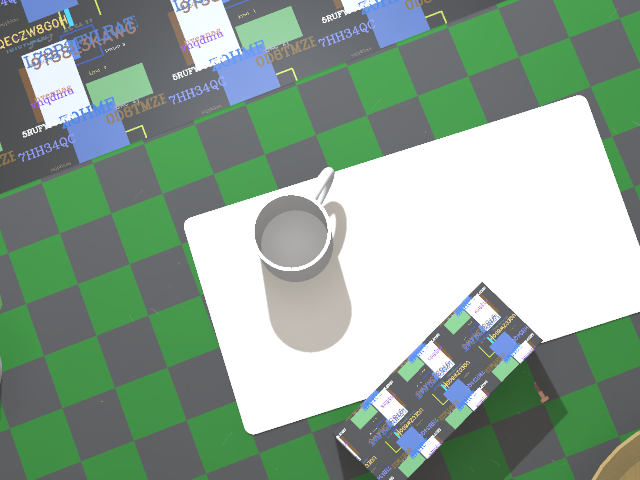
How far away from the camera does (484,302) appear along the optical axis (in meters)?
1.093

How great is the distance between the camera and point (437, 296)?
1.164 metres

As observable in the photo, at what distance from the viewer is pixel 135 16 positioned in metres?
1.897

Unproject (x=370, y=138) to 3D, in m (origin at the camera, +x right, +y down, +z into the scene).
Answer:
(0.048, -0.096, 1.190)

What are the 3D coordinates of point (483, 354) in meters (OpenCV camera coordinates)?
(0.140, 0.098, 1.087)

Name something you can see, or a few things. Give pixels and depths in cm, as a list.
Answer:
- mug (295, 232): 117.3 cm

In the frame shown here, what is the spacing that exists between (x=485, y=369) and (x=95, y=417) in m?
0.359

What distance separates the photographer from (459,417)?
3.541ft

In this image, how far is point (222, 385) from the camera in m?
1.160

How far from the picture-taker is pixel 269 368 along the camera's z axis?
1.159 m

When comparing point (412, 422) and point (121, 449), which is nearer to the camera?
point (412, 422)

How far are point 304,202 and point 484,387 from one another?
0.744 feet

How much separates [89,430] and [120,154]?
25.9 centimetres

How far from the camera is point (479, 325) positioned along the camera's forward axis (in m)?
1.090

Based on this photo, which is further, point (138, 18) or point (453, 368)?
point (138, 18)

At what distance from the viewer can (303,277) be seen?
1.145 metres

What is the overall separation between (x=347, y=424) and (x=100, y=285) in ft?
0.895

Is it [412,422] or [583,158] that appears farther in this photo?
[583,158]
